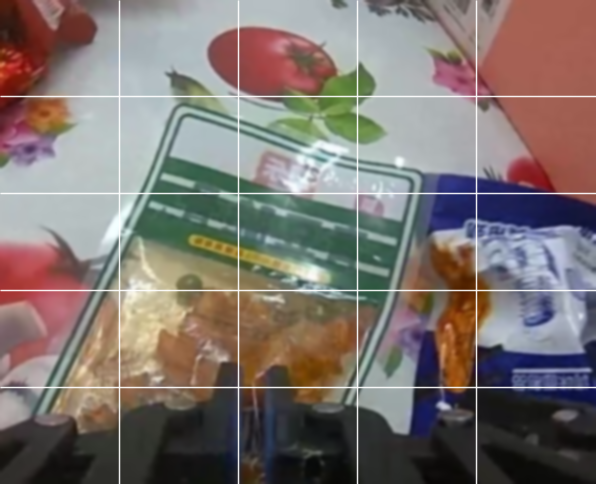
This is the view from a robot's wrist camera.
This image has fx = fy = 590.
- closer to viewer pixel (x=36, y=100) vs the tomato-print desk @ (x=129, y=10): pixel (x=36, y=100)
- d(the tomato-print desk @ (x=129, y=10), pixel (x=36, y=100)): 9.3 centimetres
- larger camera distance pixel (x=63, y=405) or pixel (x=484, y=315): pixel (x=484, y=315)
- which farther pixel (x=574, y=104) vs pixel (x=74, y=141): pixel (x=574, y=104)
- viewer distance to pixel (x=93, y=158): 23.0 centimetres
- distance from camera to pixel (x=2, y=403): 16.1 centimetres
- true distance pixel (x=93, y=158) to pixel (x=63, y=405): 10.9 centimetres
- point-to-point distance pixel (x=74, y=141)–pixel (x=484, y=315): 17.9 centimetres
